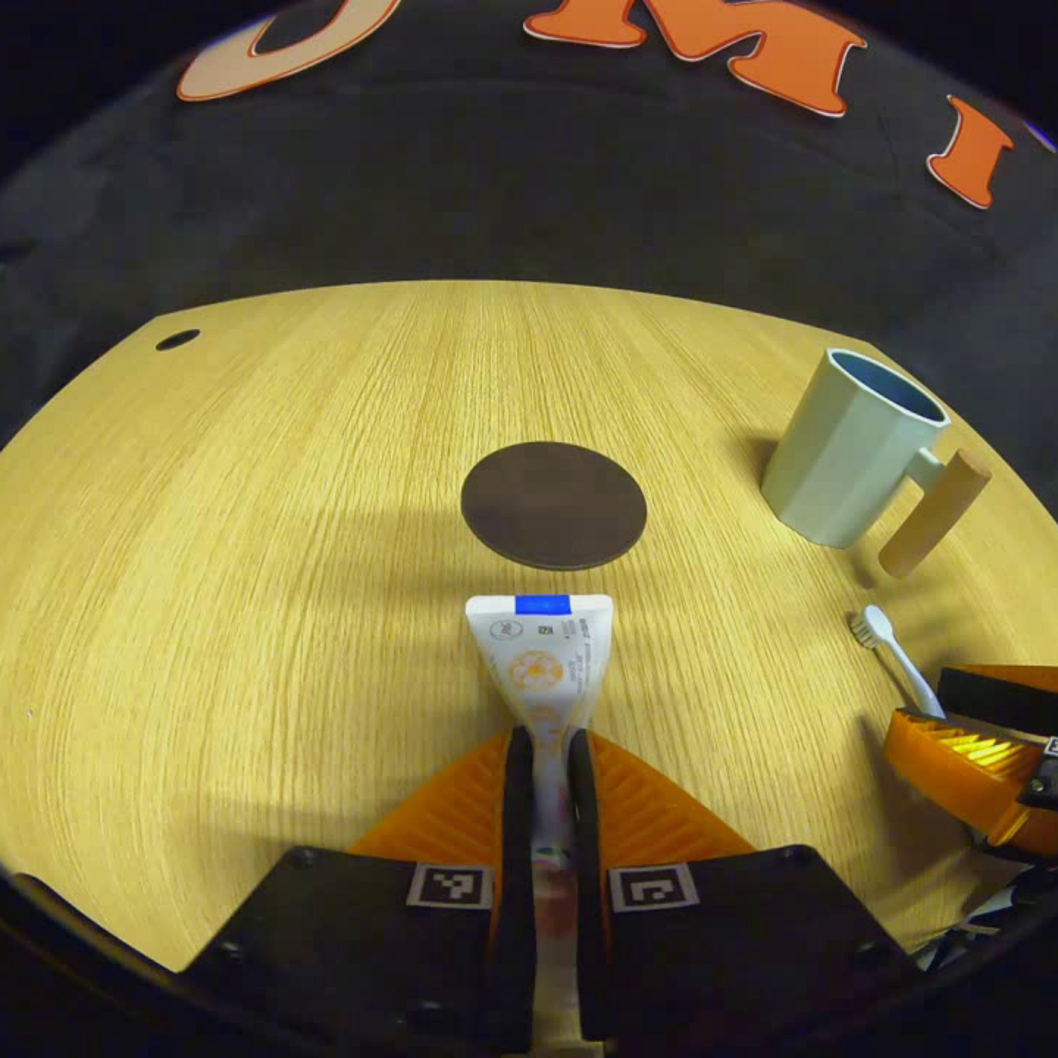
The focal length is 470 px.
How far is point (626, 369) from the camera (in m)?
0.327
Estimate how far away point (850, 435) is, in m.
0.181
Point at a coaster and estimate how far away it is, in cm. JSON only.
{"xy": [553, 504], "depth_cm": 22.1}
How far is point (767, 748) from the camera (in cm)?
15.2
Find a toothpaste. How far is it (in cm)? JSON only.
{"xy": [544, 657], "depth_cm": 12.8}
